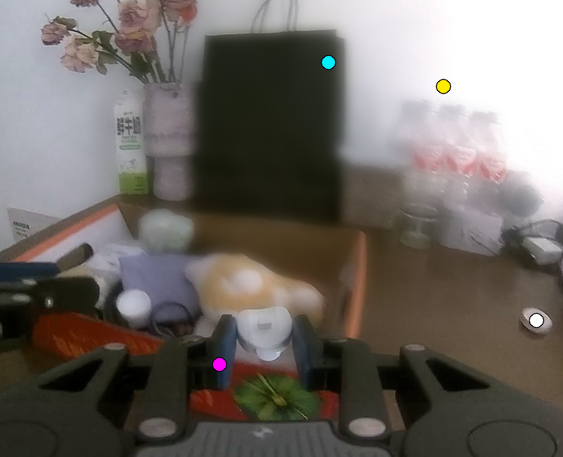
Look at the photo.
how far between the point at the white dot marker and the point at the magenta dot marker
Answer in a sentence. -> The estimated distance from the point at the magenta dot marker to the point at the white dot marker is 0.405 m.
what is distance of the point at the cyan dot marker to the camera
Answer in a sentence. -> In camera coordinates, the point at the cyan dot marker has a depth of 0.515 m.
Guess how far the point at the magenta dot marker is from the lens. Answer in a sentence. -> From where the picture was taken, the point at the magenta dot marker is about 0.092 m away.
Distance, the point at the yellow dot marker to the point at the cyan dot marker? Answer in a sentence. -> A string stretched from the point at the yellow dot marker to the point at the cyan dot marker would measure 0.232 m.
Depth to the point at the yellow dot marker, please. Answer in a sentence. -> The point at the yellow dot marker appears at a camera distance of 0.570 m.
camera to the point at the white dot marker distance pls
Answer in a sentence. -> Measured from the camera, the point at the white dot marker is 0.331 m away.
